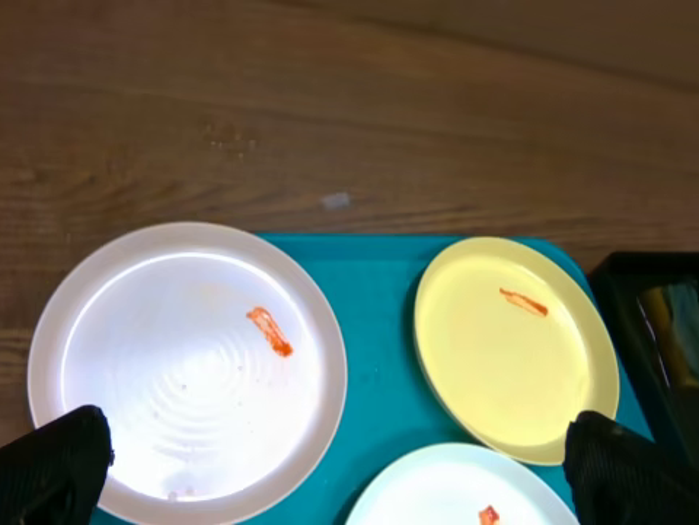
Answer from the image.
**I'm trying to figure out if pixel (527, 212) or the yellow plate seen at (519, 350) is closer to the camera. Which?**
the yellow plate seen at (519, 350)

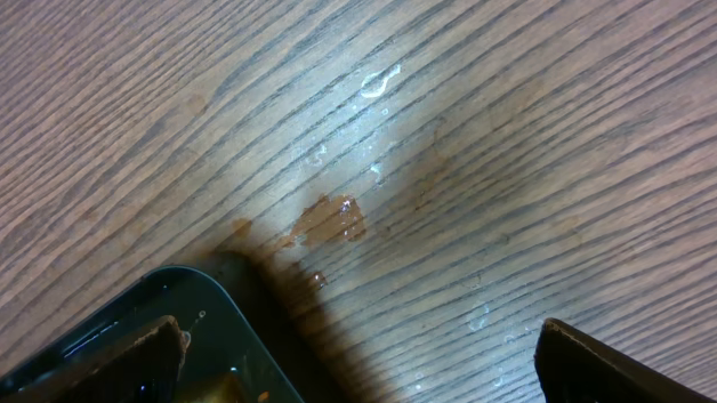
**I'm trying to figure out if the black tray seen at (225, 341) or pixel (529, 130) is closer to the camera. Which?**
pixel (529, 130)

